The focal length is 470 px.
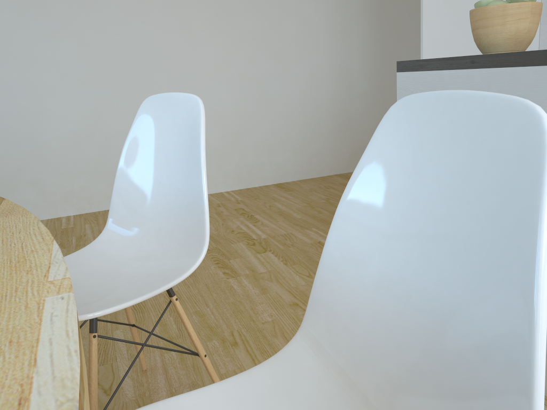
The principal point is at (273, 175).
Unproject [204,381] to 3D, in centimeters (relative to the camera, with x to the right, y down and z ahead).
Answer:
(-22, 65, 149)

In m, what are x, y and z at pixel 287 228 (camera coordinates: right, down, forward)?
(0.09, 0.33, 2.90)

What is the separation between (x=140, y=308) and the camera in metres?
1.99

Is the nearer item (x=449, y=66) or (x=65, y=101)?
(x=449, y=66)

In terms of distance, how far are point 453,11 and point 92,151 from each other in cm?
264

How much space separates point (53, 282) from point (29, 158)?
3.20 metres

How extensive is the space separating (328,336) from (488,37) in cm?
113

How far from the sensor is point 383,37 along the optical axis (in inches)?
168

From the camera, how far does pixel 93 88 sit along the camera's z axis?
3424mm

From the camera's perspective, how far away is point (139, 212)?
1370 millimetres

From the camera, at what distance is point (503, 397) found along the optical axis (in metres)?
0.44

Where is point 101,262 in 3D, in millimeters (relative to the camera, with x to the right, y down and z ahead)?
(-475, 240, 1303)

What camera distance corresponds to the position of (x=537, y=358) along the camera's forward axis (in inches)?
15.9

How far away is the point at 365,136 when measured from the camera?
437 cm

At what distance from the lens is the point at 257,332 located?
5.76 feet

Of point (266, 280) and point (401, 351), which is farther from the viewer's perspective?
point (266, 280)

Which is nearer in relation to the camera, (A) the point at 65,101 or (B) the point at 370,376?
(B) the point at 370,376

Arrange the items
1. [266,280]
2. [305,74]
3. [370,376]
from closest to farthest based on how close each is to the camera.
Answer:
1. [370,376]
2. [266,280]
3. [305,74]

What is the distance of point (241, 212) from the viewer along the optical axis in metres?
3.30

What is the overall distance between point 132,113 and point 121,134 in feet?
0.58

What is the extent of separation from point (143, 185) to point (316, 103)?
9.61ft

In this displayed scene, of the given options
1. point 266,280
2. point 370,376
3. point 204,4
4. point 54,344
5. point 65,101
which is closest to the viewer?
point 54,344

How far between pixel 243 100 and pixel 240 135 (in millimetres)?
294
